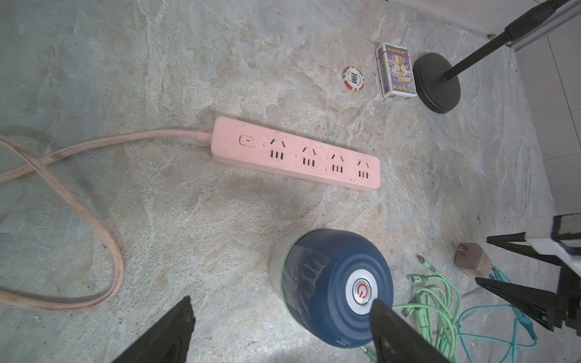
Operator: Please tell me the depth of the pink power strip at (296, 155) as seen from the camera. In centimetres, please.
Robot: About 24.3 centimeters from the camera.
Operator: Estimate the camera's range to the spot at (75, 348). In centimetres, please.
Robot: I'd estimate 17.3 centimeters.
Operator: Compute the depth of the dark blue grinder at (333, 289) in camera coordinates. In centimetres, please.
Robot: Maybe 13.9 centimeters.
Operator: Find the distance between the spot at (441, 319) and the camera. In centimetres, please.
Robot: It's about 31.0 centimeters away.
